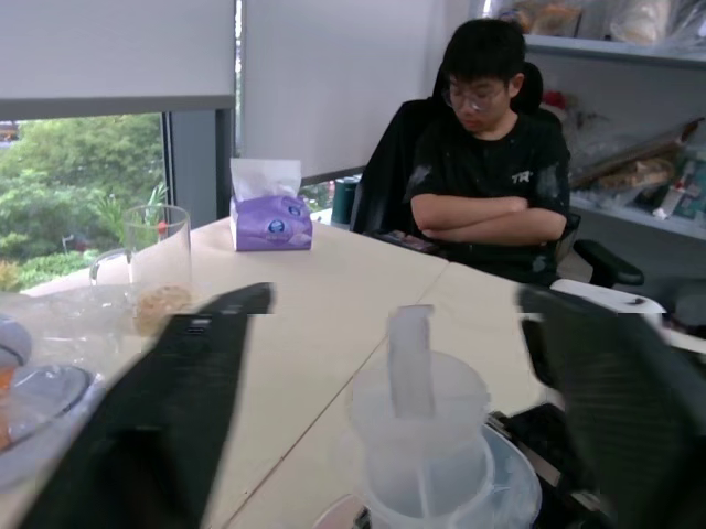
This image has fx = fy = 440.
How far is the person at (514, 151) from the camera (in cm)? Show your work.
True size ~ 35.7 cm
Endpoints: (428, 126), (568, 167)
Apparent size = sqrt((568 - 428)**2 + (167 - 126)**2) = 146 px
Depth = focal length * true size / apparent size = 440 * 35.7 / 146 = 107.6 cm
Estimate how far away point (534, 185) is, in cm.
104.7
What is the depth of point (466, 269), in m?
0.706
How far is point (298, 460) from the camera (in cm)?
32.9
